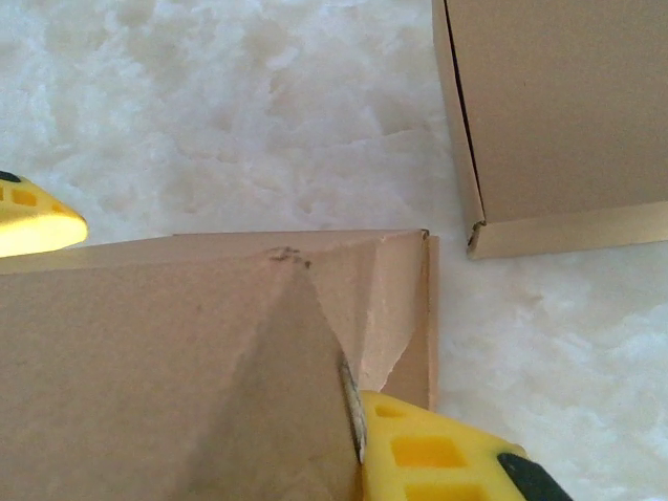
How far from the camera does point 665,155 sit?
0.196 metres

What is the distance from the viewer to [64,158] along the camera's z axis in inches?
13.31

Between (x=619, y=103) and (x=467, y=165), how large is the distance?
0.080 metres

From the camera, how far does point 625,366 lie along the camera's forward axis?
0.222m

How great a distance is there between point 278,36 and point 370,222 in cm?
17.2

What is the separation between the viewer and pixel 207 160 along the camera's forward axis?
1.012ft

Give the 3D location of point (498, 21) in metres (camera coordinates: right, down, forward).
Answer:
(0.092, -0.128, 0.230)

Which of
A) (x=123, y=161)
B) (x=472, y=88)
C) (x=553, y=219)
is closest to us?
(x=553, y=219)

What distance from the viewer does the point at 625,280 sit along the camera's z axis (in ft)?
0.762

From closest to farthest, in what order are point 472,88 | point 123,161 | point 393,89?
1. point 472,88
2. point 393,89
3. point 123,161

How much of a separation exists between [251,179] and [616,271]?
0.239 m

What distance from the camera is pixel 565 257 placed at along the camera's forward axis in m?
0.242

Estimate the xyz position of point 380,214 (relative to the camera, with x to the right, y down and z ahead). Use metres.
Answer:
(0.030, -0.024, 0.271)

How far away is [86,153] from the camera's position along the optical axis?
33.4 centimetres

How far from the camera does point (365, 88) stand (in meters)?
0.295

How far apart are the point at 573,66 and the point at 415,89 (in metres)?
0.101

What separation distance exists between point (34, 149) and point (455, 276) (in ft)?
1.173

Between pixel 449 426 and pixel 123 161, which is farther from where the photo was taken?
pixel 123 161

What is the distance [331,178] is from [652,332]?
0.209 metres

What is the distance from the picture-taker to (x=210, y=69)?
32.8 centimetres

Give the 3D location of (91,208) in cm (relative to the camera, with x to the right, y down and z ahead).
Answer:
(-19.0, -3.3, 32.1)

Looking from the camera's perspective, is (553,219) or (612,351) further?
(612,351)
